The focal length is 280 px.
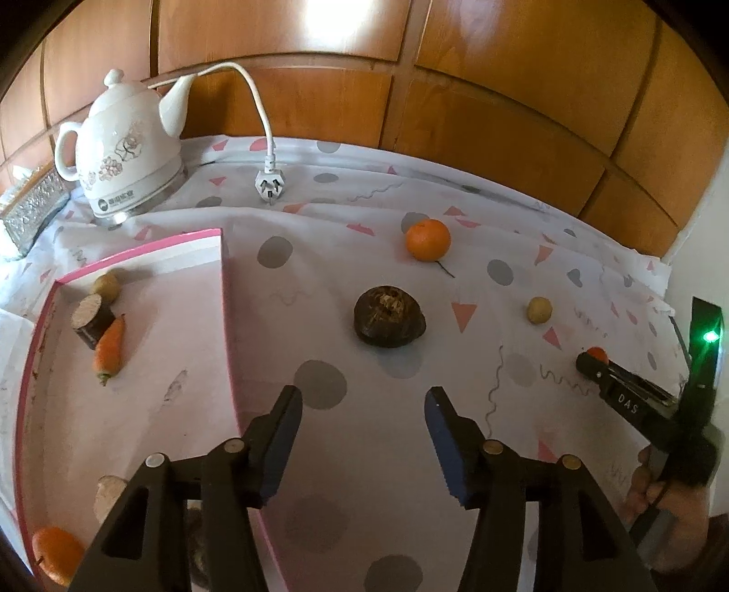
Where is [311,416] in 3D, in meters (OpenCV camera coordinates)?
(-0.028, 0.054, 0.144)

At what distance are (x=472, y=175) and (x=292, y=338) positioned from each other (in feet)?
1.154

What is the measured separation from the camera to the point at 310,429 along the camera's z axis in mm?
140

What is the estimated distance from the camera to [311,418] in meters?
0.144

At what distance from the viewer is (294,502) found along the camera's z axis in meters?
0.115

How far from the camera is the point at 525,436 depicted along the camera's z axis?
15.7 centimetres

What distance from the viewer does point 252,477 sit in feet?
0.212

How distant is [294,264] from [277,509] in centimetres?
16.8

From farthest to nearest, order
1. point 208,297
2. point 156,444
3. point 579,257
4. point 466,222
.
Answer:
point 579,257, point 466,222, point 208,297, point 156,444

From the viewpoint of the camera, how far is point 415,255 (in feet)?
0.781

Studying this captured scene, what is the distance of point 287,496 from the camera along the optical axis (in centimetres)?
11.6

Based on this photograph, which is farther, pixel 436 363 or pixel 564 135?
pixel 564 135

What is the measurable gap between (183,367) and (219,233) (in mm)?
100

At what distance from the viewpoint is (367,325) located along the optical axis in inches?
6.80

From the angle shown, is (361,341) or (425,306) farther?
(425,306)

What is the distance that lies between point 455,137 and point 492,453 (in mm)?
398

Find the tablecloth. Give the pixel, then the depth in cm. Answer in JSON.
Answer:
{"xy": [456, 219], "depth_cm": 25.9}

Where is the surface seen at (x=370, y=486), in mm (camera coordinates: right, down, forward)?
(4, 88, 127)
